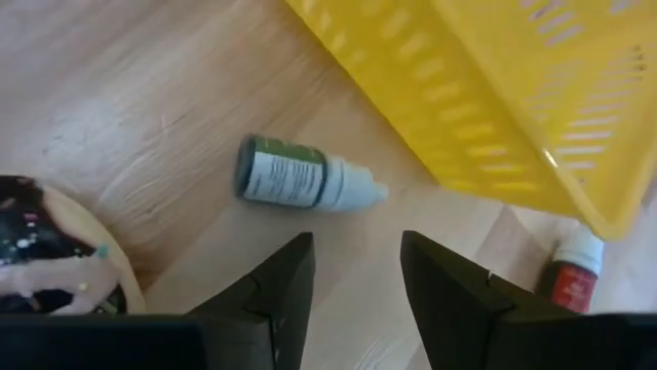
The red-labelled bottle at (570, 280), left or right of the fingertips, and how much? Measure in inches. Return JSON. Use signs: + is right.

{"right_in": 3.6}

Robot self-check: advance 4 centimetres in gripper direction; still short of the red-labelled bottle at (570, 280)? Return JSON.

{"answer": false}

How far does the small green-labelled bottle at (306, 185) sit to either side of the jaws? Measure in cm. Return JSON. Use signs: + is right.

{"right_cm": -1.7}

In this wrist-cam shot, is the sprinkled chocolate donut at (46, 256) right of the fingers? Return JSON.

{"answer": false}

